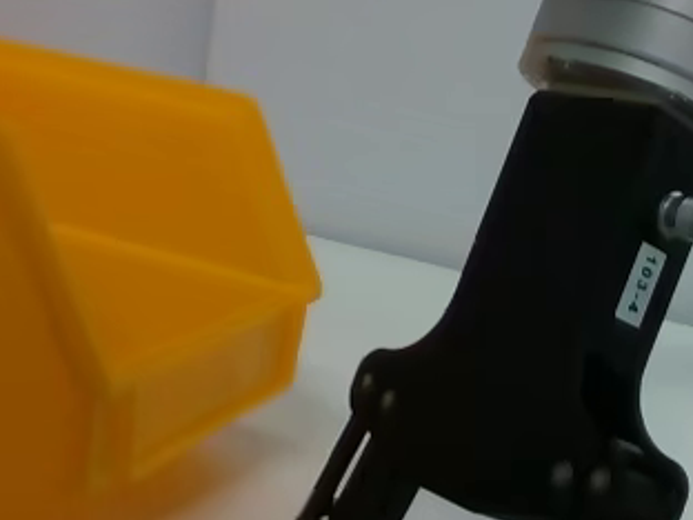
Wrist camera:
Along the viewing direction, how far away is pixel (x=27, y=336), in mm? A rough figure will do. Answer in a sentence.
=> The distance between the camera and pixel (x=27, y=336) comes out to 357 mm.
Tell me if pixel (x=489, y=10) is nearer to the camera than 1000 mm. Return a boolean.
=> true
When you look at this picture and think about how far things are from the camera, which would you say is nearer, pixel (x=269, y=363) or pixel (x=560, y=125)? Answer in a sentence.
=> Looking at pixel (x=269, y=363) and pixel (x=560, y=125), what sits nearer the lens is pixel (x=560, y=125).
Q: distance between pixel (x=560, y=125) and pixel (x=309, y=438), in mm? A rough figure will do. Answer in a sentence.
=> Measured in 3D, the distance from pixel (x=560, y=125) to pixel (x=309, y=438) is 239 mm.
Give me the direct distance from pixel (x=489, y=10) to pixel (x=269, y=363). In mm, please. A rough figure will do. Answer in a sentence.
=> The direct distance between pixel (x=489, y=10) and pixel (x=269, y=363) works out to 376 mm.
